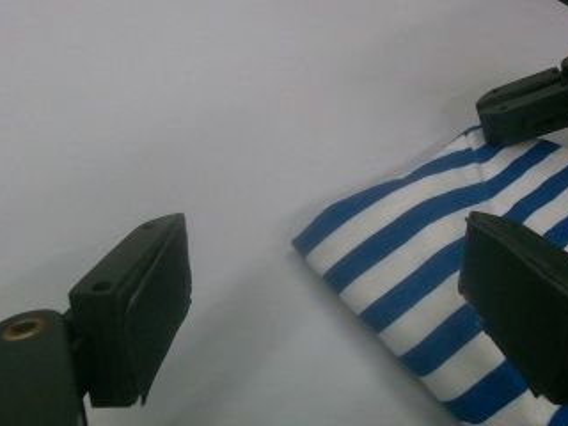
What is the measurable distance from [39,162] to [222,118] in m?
0.082

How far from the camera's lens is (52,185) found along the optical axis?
15.2 cm

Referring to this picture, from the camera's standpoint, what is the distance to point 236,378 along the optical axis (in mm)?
123

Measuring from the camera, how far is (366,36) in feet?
0.881

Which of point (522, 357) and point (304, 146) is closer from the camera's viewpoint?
point (522, 357)

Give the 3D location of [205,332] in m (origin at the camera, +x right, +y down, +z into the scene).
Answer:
(-0.027, 0.040, 0.130)

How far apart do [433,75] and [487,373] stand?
19.5 cm

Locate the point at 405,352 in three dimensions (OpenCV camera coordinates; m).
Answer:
(0.043, 0.049, 0.134)

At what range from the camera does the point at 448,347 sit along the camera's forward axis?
0.136m

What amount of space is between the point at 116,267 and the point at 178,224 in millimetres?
24

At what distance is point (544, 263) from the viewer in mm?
71

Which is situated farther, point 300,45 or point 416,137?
point 300,45

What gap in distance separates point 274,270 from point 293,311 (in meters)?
0.018

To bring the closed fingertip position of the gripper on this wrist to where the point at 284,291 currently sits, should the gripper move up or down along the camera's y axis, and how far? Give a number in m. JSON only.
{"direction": "down", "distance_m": 0.022}

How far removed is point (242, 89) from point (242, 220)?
0.281 ft

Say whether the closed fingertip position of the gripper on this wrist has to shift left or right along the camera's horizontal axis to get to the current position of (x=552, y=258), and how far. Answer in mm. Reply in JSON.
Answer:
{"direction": "right", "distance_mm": 41}

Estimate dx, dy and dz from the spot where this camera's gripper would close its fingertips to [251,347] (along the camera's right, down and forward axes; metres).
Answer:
(-0.022, 0.038, 0.016)

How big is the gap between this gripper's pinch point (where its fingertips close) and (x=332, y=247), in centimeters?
4.0

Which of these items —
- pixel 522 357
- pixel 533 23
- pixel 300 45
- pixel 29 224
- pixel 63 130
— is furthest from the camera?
pixel 533 23

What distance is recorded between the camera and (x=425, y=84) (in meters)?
0.246

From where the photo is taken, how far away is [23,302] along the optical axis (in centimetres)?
12.5

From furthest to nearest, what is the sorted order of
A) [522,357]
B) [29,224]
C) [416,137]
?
[416,137]
[29,224]
[522,357]

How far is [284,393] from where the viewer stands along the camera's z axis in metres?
0.123

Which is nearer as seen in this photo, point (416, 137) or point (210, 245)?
point (210, 245)

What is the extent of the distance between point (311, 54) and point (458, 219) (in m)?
0.138

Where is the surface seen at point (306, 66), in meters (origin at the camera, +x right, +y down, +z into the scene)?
(0.013, -0.088, 0.232)

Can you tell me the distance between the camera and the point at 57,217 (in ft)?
0.474
